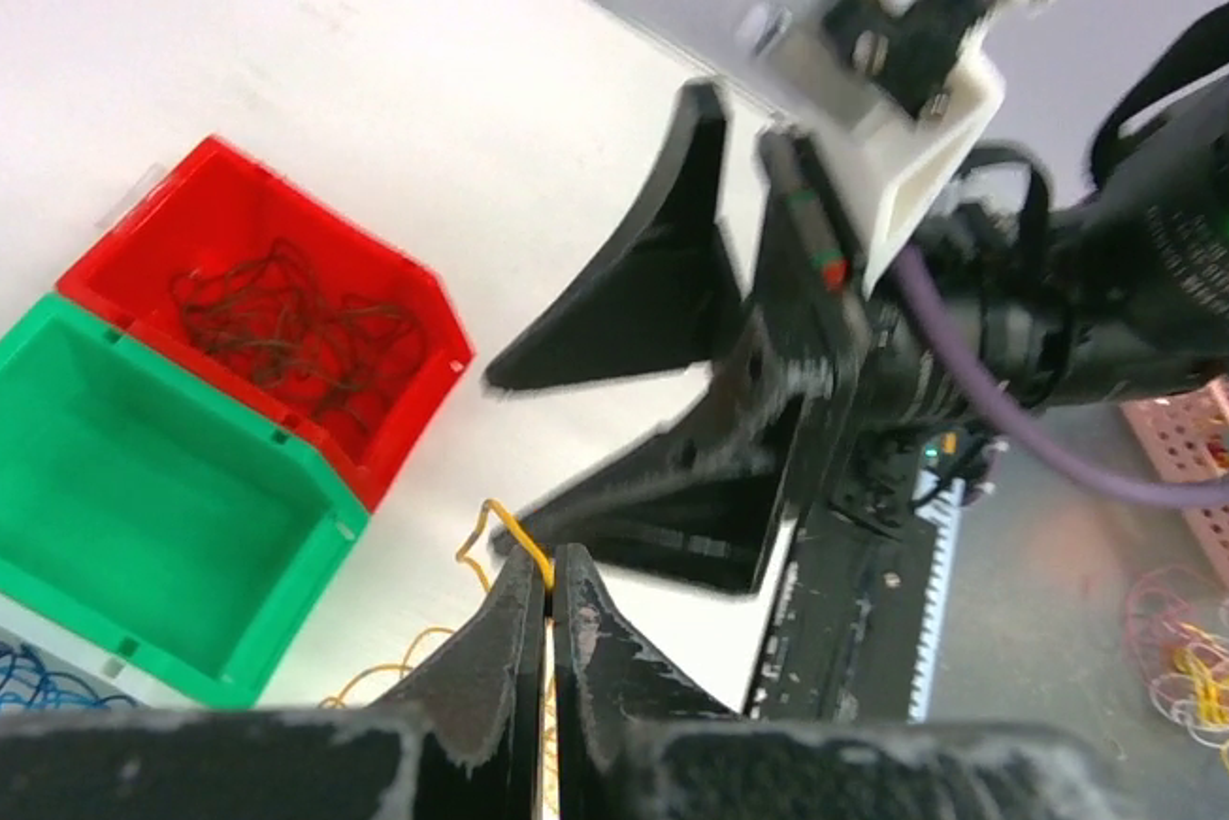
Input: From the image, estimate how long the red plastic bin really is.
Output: 18.1 cm
